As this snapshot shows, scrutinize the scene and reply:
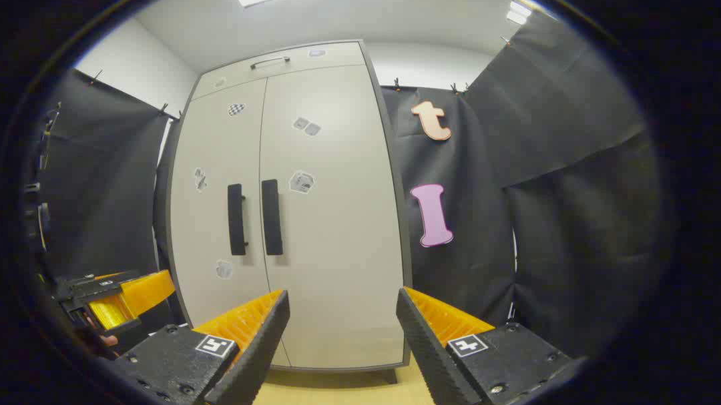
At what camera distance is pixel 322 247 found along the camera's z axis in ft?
1.204

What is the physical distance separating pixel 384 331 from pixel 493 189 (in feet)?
3.176

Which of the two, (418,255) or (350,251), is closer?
(350,251)

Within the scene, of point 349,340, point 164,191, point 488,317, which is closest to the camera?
point 349,340

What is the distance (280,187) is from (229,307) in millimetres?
317

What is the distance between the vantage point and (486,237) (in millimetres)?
946

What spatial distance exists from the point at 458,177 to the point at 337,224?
0.837m

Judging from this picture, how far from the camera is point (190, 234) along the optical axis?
1.159 feet

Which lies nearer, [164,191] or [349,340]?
[349,340]

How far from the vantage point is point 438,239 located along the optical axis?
92.9cm

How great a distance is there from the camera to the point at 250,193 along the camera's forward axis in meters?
0.377

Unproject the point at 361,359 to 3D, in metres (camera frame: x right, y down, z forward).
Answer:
(0.013, 0.377, 0.340)

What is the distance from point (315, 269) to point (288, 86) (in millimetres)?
467

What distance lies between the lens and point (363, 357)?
34.0cm

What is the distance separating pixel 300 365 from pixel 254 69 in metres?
0.865

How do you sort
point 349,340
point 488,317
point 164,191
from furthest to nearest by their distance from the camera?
point 488,317 > point 164,191 > point 349,340

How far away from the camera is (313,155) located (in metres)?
0.390

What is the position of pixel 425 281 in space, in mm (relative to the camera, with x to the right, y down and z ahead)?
(320, 423, 933)

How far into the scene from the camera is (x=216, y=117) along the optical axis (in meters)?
0.399

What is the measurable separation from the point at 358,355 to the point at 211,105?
766 millimetres

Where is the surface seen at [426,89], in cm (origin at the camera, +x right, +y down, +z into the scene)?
(40.9, -76.4, 107.6)

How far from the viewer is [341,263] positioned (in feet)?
1.196

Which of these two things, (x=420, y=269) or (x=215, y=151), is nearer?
(x=215, y=151)
